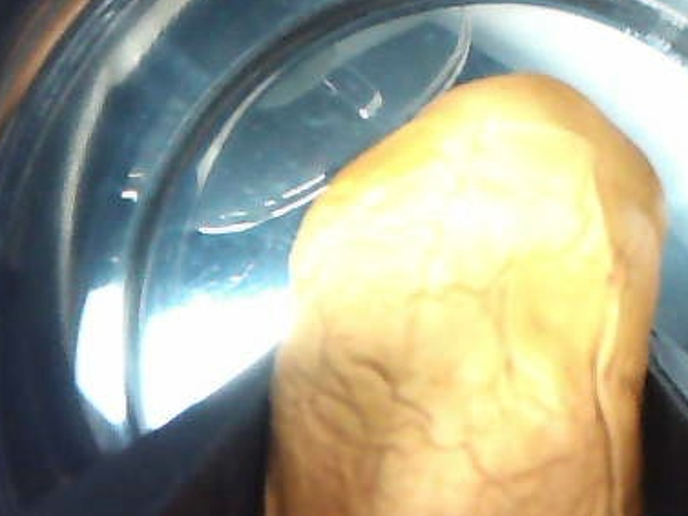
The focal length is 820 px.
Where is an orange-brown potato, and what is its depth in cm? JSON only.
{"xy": [471, 274], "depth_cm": 9.3}
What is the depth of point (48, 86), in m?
0.152
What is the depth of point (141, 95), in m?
0.163
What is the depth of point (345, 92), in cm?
17.3
